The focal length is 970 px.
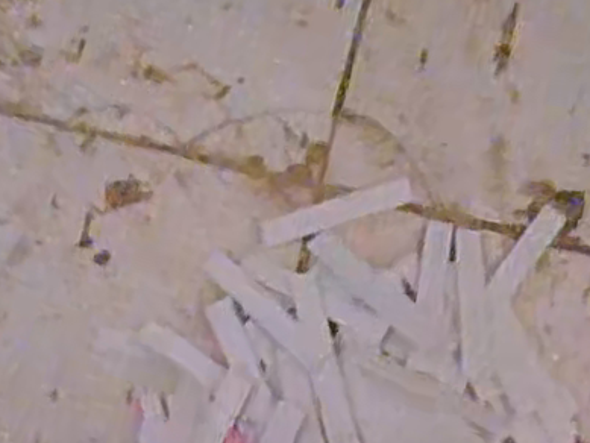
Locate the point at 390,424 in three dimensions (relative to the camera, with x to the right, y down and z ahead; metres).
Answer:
(0.044, 0.094, 0.455)

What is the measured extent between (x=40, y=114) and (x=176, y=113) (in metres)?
0.07

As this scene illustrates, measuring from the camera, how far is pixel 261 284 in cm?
48.3

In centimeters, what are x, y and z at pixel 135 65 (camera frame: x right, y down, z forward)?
(-8.7, -8.5, 52.2)

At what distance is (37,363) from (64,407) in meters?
0.03

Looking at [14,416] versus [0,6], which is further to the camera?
[0,6]

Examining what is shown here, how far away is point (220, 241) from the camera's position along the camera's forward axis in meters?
0.49

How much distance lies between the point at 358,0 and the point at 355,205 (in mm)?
119

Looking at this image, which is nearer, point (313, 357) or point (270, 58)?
point (313, 357)

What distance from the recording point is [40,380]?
47.3cm

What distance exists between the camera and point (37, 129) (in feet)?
1.67

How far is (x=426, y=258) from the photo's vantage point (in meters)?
0.50

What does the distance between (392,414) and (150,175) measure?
17.2 cm

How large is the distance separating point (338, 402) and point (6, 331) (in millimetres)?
168

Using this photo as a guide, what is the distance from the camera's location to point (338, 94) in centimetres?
52.5

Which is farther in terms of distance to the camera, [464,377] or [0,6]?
[0,6]

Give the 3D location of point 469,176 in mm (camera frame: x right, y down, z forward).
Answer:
(91, -24, 513)

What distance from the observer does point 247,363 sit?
0.47 metres

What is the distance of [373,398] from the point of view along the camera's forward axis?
18.07 inches

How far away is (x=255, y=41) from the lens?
531 millimetres

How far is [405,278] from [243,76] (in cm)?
14.0
